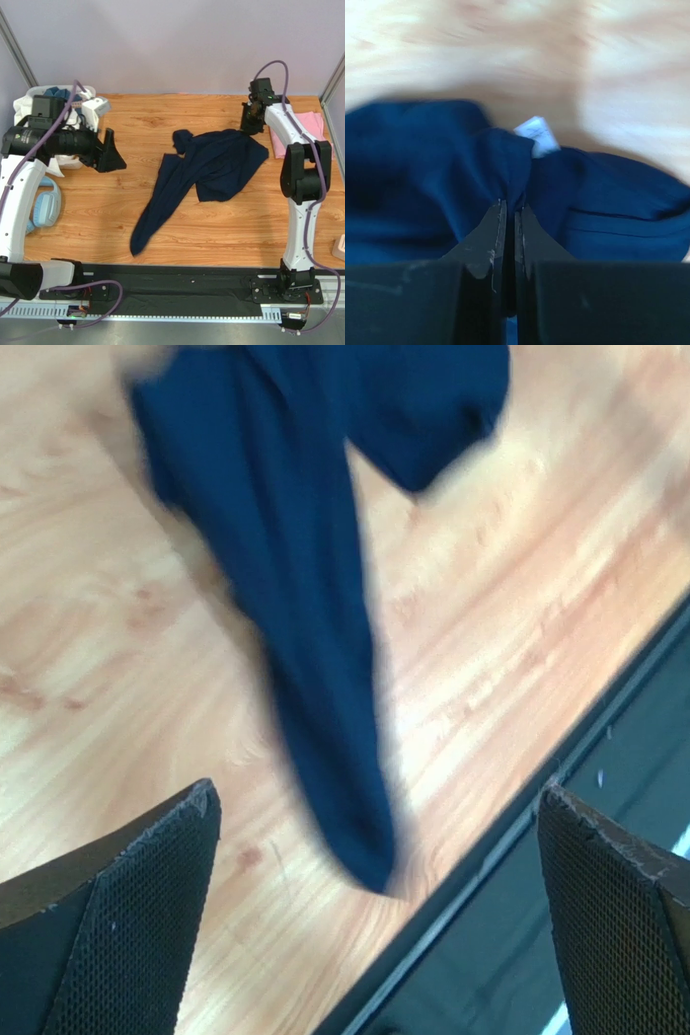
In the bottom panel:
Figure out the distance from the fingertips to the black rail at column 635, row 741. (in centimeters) 44.2 cm
